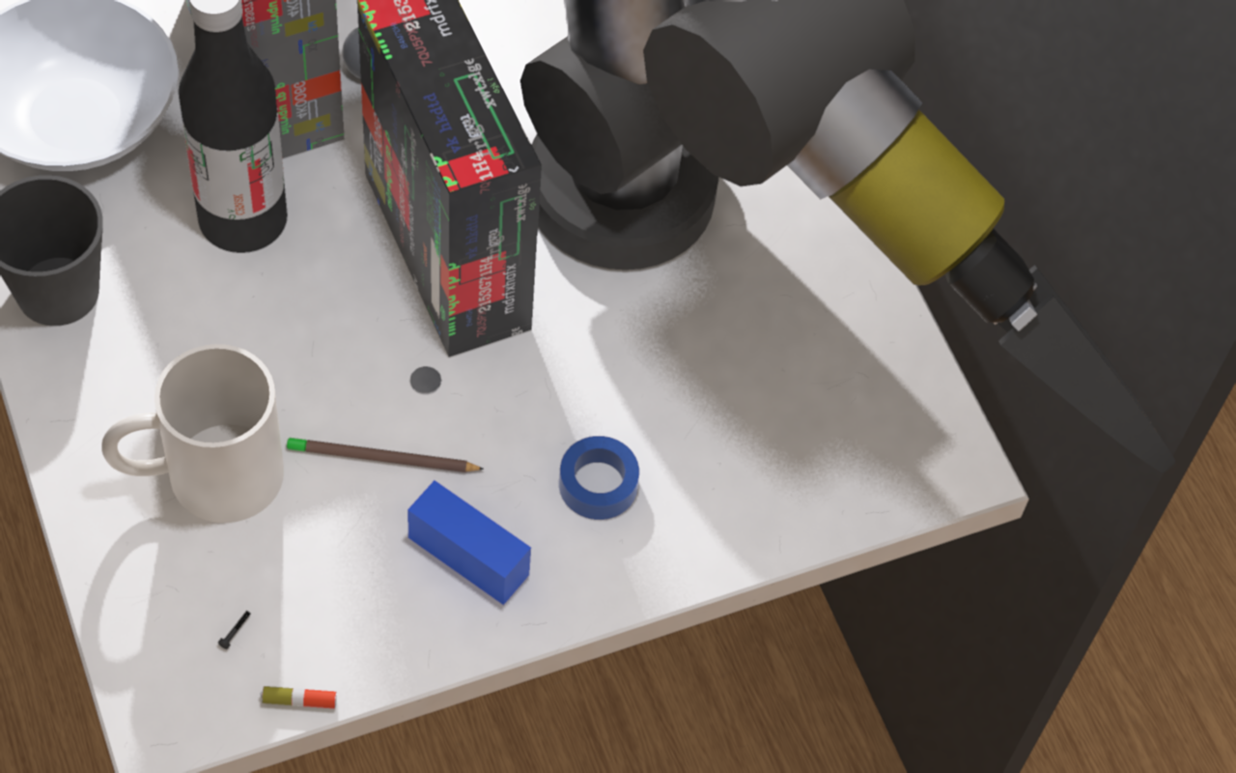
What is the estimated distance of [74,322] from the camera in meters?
1.57

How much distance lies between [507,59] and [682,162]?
0.543ft

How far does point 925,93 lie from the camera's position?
69.72 inches

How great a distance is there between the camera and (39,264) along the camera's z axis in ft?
5.22

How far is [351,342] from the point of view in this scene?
1580 millimetres

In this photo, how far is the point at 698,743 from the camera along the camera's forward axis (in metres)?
2.28

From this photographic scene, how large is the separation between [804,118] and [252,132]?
415mm

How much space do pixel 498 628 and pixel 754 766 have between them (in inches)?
33.24

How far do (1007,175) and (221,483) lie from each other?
589 mm

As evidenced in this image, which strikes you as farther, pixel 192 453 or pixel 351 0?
pixel 351 0

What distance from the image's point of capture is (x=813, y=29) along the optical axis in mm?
1239

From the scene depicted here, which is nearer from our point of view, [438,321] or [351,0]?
[438,321]

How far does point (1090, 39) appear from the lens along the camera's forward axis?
4.919 feet

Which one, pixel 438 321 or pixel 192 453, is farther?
pixel 438 321

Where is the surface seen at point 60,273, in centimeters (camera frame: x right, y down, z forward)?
(-34.7, -7.0, 150.5)

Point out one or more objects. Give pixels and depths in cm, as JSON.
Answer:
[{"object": "battery", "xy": [298, 697], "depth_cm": 144.1}, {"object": "bowl", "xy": [80, 81], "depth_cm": 166.8}]

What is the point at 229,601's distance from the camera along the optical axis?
1481 mm

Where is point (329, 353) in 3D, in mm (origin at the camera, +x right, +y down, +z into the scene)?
(-188, -22, 1575)
